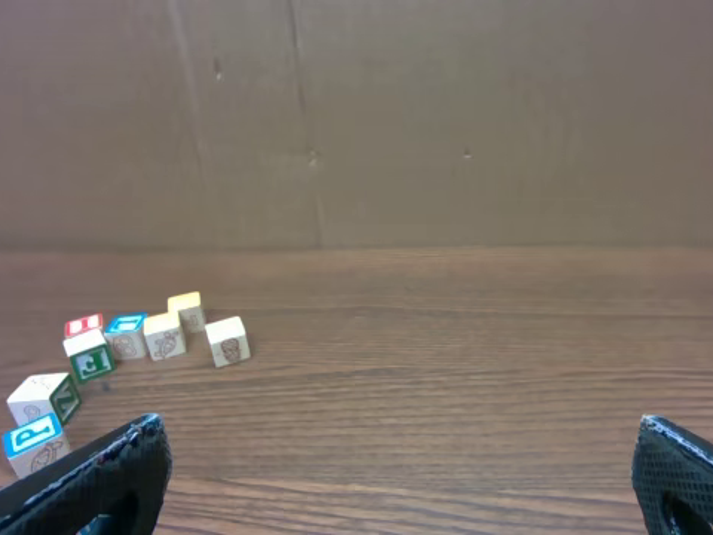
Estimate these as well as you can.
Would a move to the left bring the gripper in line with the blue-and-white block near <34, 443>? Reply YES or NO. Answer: YES
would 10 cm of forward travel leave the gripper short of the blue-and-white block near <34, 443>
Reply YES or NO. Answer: YES
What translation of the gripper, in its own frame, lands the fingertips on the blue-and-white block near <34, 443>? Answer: left 23.9 cm; down 16.4 cm; forward 16.2 cm
